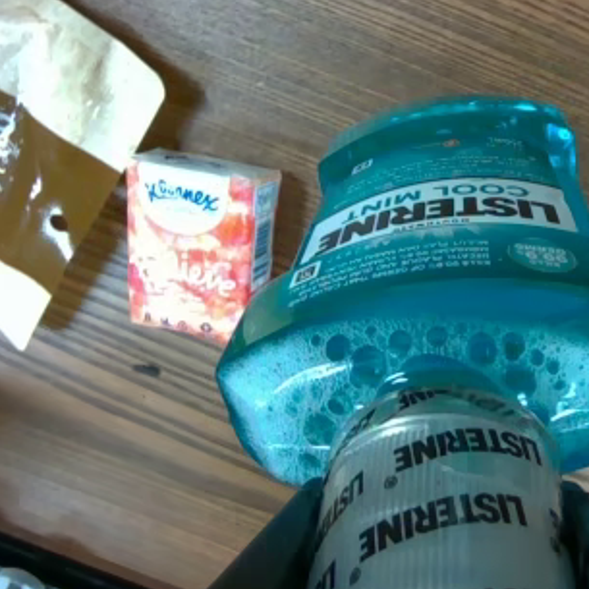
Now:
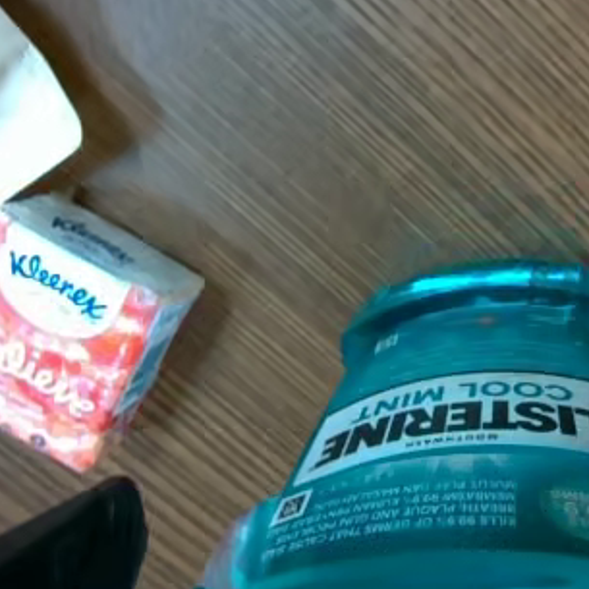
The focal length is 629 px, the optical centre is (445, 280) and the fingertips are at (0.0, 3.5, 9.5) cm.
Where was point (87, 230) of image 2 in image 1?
[189, 157]
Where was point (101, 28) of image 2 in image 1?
[150, 13]
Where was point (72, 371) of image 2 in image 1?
[211, 259]
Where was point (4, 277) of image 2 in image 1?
[146, 204]
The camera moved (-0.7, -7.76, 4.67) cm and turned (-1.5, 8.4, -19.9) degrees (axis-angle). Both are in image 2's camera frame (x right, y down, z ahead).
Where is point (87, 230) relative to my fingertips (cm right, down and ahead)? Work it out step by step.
Same point in image 1: (189, 157)
Lens distortion: small
Without the rotation = (189, 157) rotated by (1.5, -8.4, 19.9) degrees = (140, 28)
Parallax in y = 28 − 230 = -202 px
Pixels from centre = 28 − 280 = -252 px
Depth = (focal length × move down − pixels from centre × move ahead) ÷ parallax = (629 × (-7.76) − (-252) × 4.67) ÷ (-202) = (-4881.04 − (-1176.84)) ÷ (-202) = -3704.2 ÷ (-202) = 18.3 cm
Right of the camera = (x − centre x) × depth ÷ focal length = (87 − 445) × 18.3 ÷ 629 = -10.4 cm
Down from the camera = (y − centre y) × depth ÷ focal length = (230 − 280) × 18.3 ÷ 629 = -1.5 cm
From the fingertips = (right, down, depth) − fingertips = (-10.4, -1.5, 18.3) − (0.0, 3.5, 9.5) = (-10.4, -5.0, 8.8) cm
Between the fingers? no
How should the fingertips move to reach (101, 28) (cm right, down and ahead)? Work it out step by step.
Same point in image 1: (150, 13)
Lens distortion: small
Without the rotation = (150, 13) rotated by (1.5, -8.4, 19.9) degrees = (151, -136)
Parallax in y = -136 − 28 = -164 px
Pixels from centre = -136 − 280 = -416 px
Depth = (focal length × move down − pixels from centre × move ahead) ÷ parallax = (629 × (-7.76) − (-416) × 4.67) ÷ (-164) = (-4881.04 − (-1942.72)) ÷ (-164) = -2938.32 ÷ (-164) = 17.9 cm
Right of the camera ≈ -9.9 cm
Down from the camera ≈ -7.3 cm
From the fingertips = (right, down, depth) − fingertips = (-9.9, -7.3, 17.9) − (0.0, 3.5, 9.5) = (-9.9, -10.8, 8.4) cm
Between the fingers? no
